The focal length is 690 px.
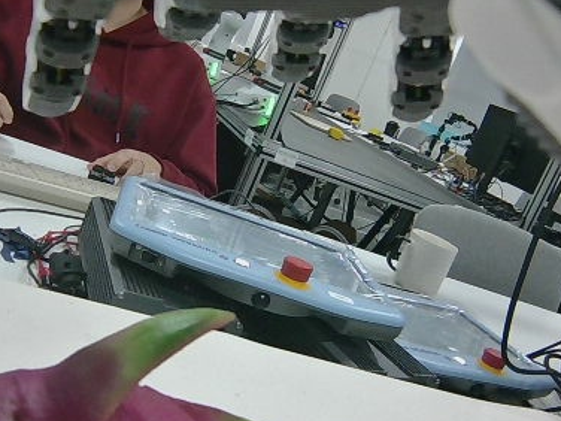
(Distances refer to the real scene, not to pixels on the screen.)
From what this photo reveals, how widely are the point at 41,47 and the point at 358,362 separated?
513 mm

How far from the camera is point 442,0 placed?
99 millimetres

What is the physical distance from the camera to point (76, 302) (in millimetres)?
465

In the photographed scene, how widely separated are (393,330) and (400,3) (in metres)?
0.598

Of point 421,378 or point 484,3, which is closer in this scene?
point 484,3

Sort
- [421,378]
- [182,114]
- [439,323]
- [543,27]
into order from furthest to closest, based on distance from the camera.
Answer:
[182,114]
[439,323]
[421,378]
[543,27]

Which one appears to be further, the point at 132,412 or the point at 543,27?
the point at 132,412

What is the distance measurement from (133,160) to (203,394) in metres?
0.710

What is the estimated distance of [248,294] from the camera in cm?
62.4

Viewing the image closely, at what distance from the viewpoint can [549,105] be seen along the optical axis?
0.299ft

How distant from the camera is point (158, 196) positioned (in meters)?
0.751

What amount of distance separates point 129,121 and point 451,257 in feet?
2.092

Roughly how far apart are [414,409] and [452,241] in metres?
1.014

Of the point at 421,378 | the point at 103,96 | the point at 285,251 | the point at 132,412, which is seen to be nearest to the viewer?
the point at 132,412

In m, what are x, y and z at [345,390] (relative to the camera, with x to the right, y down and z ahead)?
(0.047, 0.132, 0.518)

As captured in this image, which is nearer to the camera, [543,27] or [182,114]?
[543,27]

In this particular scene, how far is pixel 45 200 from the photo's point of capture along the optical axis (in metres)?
0.859

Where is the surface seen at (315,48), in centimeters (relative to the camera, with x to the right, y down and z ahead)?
(1.0, -4.7, 19.9)

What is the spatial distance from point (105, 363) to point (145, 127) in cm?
116.4

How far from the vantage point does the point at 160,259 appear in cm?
60.7

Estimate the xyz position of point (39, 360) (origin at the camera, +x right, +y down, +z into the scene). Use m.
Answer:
(-0.135, 0.084, 0.385)

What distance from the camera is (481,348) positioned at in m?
0.939

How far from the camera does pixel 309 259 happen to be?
749 mm
